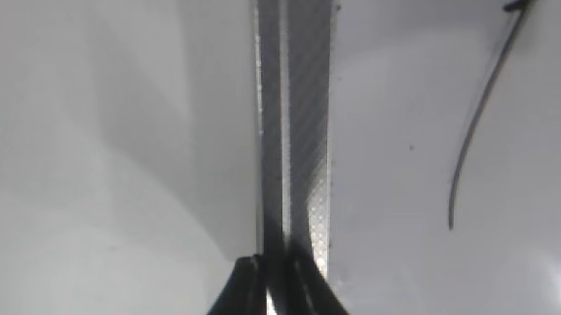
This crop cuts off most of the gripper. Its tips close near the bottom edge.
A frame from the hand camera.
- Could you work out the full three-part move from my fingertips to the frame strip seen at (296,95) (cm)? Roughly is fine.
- Travel 0cm to the right, 6cm up and 1cm back.
